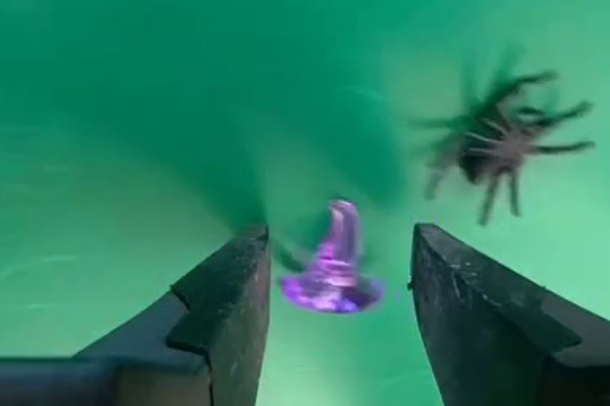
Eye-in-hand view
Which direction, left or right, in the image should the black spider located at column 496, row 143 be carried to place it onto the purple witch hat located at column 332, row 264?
left
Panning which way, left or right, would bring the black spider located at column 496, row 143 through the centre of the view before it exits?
right
